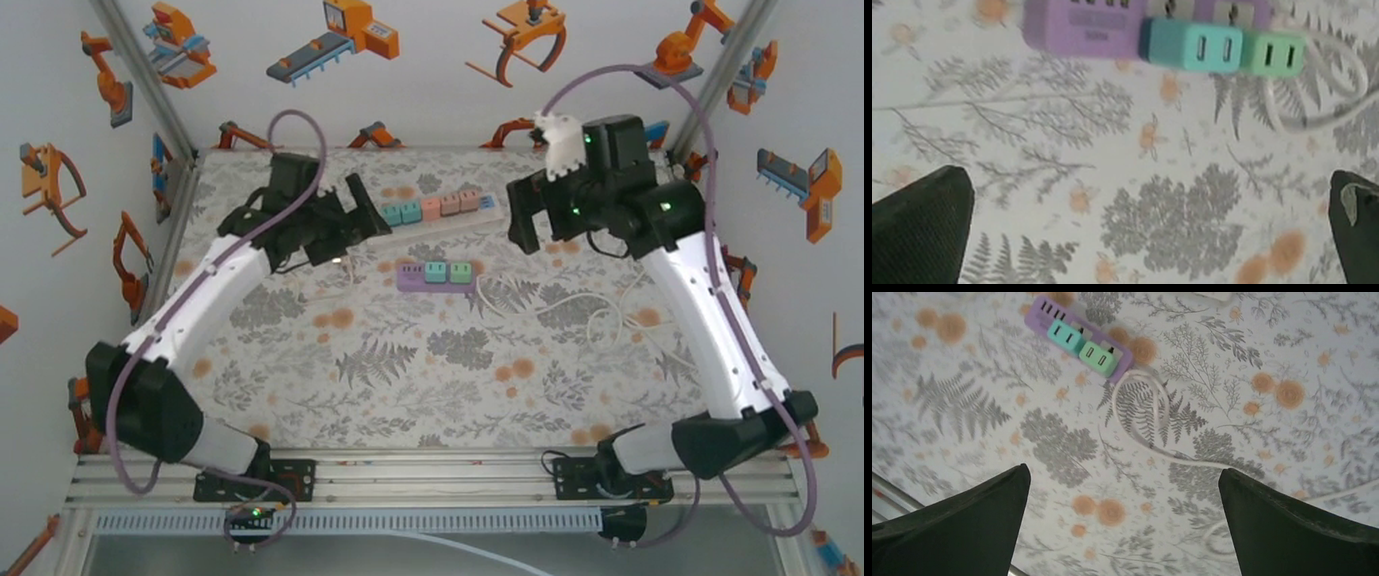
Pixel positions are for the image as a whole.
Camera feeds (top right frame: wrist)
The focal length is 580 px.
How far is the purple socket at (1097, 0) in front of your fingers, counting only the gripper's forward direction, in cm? ~16.8 cm
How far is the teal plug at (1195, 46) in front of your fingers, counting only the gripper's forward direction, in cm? ~13.9 cm
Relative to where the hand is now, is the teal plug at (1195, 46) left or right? right
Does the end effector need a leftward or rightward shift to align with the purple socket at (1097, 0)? left
